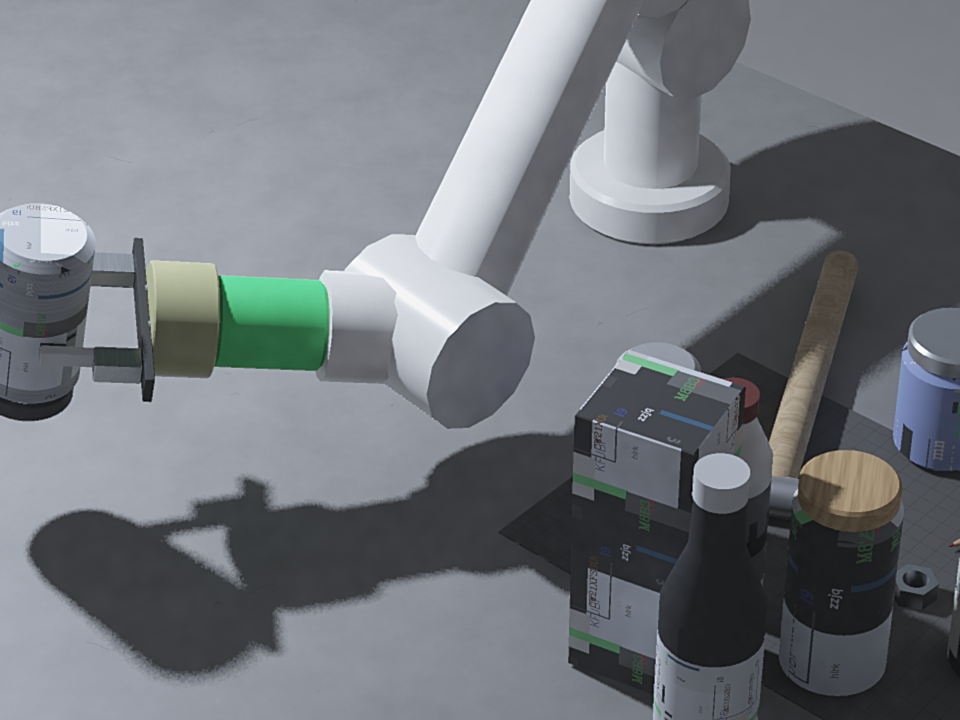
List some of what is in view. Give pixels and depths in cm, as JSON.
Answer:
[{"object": "bottle", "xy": [712, 607], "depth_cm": 155.2}, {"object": "box", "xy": [638, 503], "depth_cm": 163.3}]

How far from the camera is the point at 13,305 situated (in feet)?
5.63

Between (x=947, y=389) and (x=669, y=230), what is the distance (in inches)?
12.51

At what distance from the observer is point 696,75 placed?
6.633 feet

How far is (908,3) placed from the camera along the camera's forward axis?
12.079ft

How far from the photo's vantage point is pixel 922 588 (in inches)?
69.75

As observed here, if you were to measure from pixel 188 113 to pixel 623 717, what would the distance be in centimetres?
74.1

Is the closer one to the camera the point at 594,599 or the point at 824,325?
the point at 594,599

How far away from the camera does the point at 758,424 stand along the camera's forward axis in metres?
1.71

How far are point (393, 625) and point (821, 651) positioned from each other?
0.881 ft

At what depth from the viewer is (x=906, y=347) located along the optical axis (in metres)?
1.87

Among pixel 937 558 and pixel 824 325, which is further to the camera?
pixel 824 325

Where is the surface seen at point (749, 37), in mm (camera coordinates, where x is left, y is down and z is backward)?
(-342, -410, -3614)

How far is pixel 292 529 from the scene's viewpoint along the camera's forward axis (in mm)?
1839

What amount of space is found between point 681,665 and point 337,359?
0.33 meters

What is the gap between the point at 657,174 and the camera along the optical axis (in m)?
2.08

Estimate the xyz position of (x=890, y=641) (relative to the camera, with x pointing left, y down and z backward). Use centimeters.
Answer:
(-25.3, 17.3, -175.3)

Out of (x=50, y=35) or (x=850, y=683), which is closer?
(x=850, y=683)
